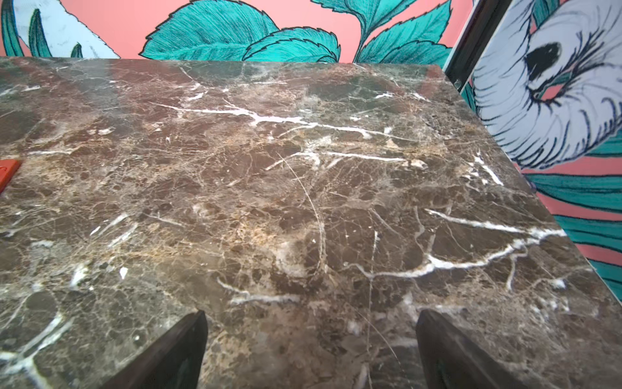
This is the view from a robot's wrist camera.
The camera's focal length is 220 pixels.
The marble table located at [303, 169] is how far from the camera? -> Maybe 221 millimeters.
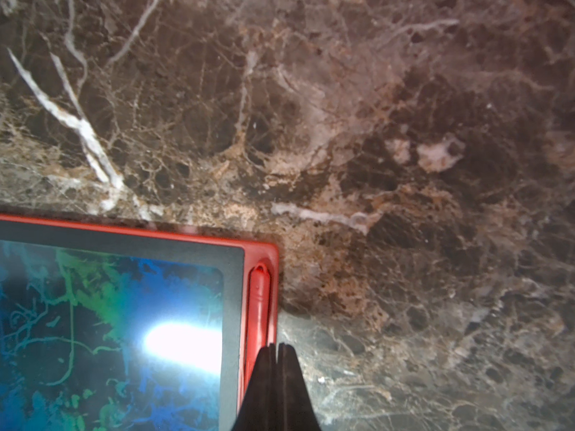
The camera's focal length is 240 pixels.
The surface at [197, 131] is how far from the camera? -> Maybe 106 millimeters.
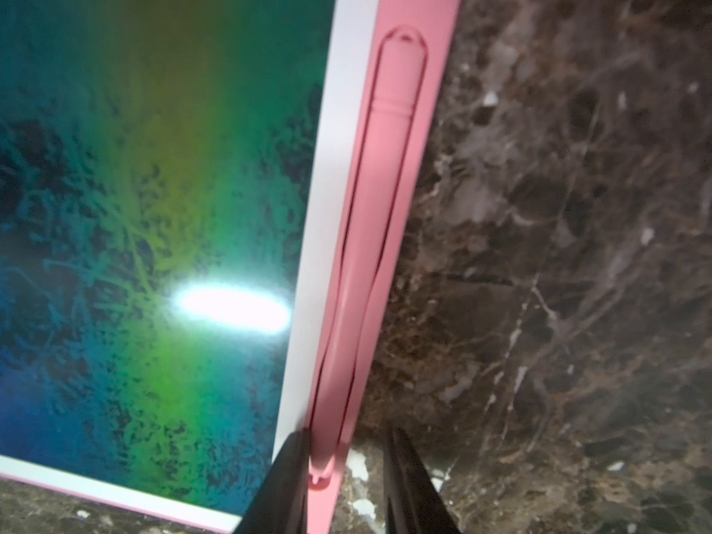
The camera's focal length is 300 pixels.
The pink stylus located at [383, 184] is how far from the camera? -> Maybe 72 millimeters.
